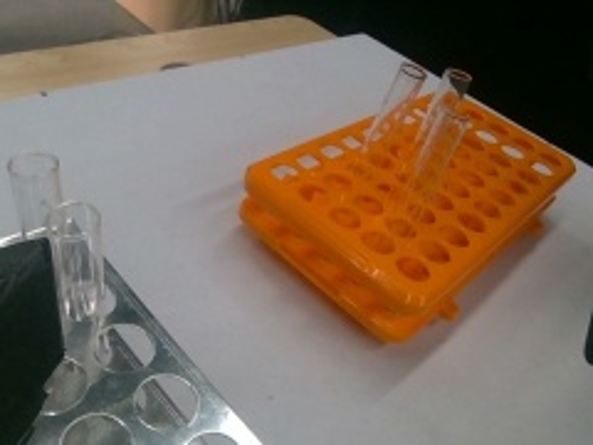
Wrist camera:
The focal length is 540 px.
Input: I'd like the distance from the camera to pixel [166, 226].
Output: 317 millimeters
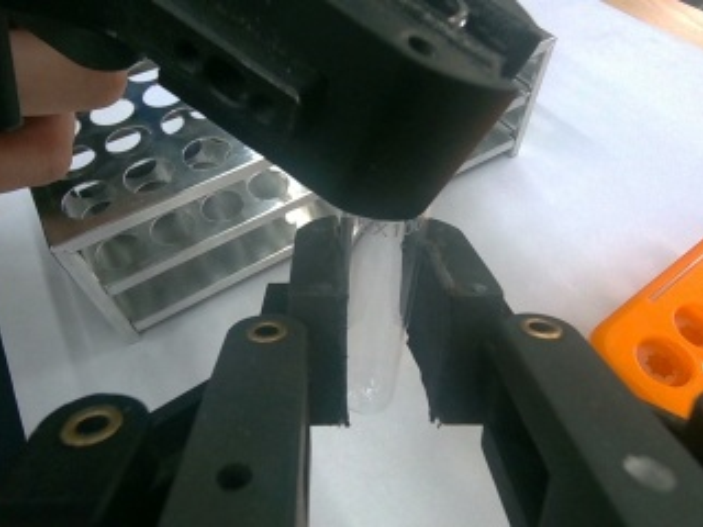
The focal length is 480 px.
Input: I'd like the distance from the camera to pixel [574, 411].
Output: 59 millimeters
